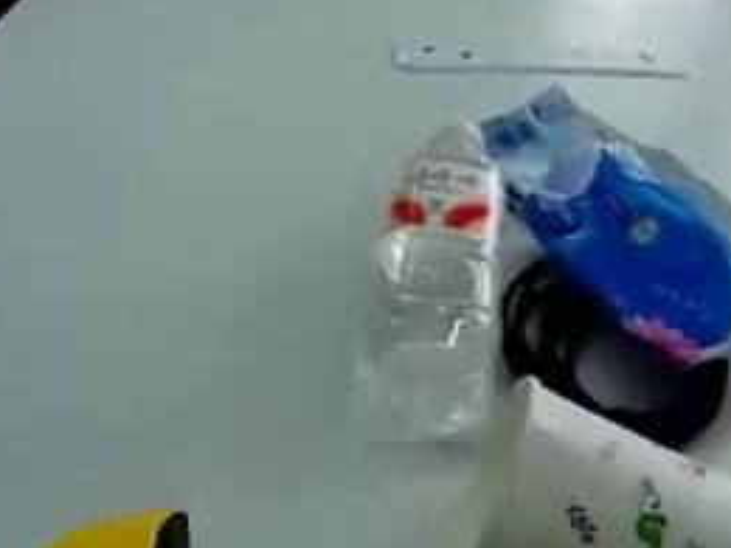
How far is the black coil at (608,363) from me, looking through this camera? Measure in cm. Answer: 25.1 centimetres
How far is the paper cup at (603,518) from me, looking through this camera? Measure in cm. Answer: 14.1 centimetres
How far is the white desk at (170,234) from me, looking through this camera? Measure in cm. Answer: 31.1 centimetres
How far is the blue packet at (650,229) from me, looking through this camera? Measure in cm. Answer: 25.3 centimetres
